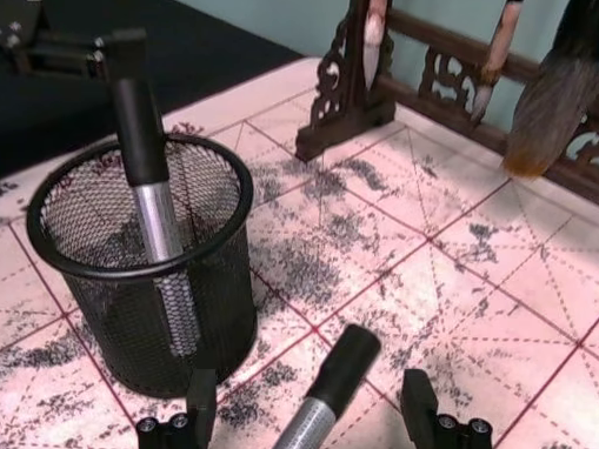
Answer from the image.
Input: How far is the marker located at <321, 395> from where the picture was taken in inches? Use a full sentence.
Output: Along the camera's viewing axis, the marker located at <321, 395> is 8 in out.
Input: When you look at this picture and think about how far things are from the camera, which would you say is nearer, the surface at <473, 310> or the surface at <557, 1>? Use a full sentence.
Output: Looking at the surface at <473, 310> and the surface at <557, 1>, the camera sits closer to the surface at <473, 310>.
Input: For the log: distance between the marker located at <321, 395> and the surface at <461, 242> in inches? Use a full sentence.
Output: The 3D distance between the marker located at <321, 395> and the surface at <461, 242> comes to 6 in.
